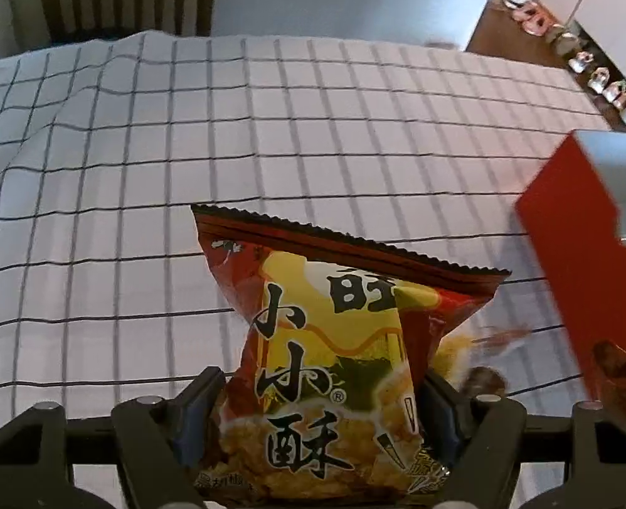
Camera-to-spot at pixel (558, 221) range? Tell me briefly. Maybe 0.370 m.
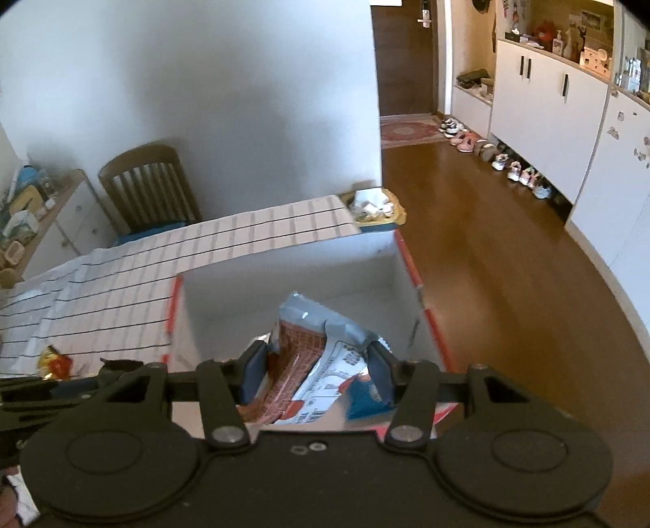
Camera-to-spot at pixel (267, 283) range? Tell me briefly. Maybe 0.389 m.
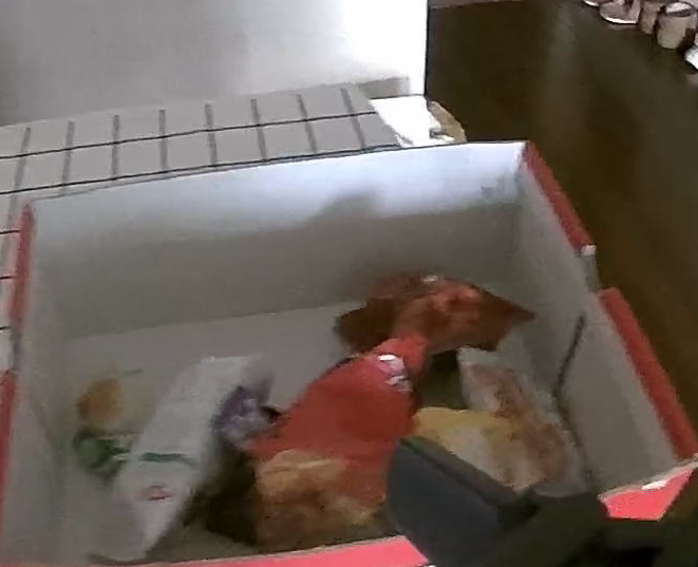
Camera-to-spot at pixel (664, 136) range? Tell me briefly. Maybe 1.966 m.
